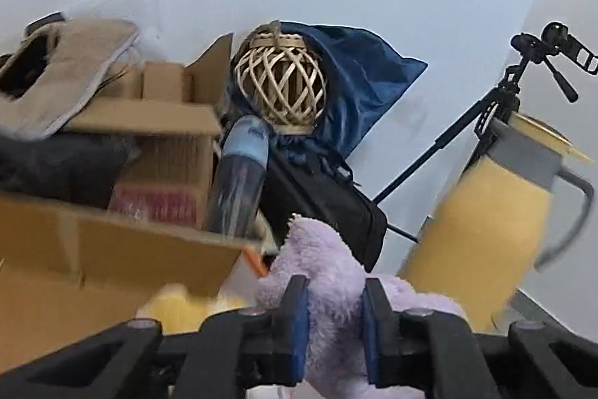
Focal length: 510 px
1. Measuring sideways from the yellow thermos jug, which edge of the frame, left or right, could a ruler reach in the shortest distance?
Right.
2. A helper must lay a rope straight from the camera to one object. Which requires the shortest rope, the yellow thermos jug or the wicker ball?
The yellow thermos jug.
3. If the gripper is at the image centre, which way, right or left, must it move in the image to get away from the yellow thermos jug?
Left.
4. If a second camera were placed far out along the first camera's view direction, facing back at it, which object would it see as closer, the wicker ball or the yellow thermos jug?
The wicker ball.
